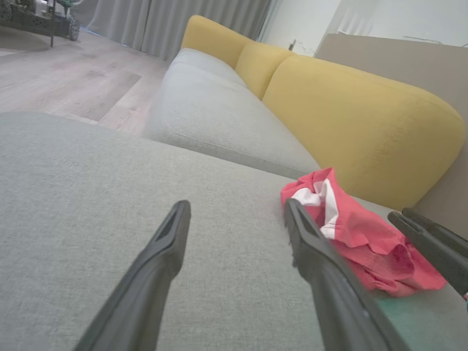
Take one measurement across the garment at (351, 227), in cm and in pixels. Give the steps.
Physical span: about 20.5 cm
Opposite edges: (301, 177), (414, 291)
Span in the image = sqrt((414 - 301)^2 + (291 - 177)^2) = 161 px
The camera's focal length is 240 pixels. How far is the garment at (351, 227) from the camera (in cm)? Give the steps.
Depth = focal length * physical span / span in the image = 240 * 20.5 / 161 = 30.6 cm
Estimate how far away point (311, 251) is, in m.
0.076
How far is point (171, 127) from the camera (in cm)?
60.7
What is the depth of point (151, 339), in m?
0.062
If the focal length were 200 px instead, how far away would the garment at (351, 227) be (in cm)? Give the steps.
Depth = focal length * physical span / span in the image = 200 * 20.5 / 161 = 25.5 cm
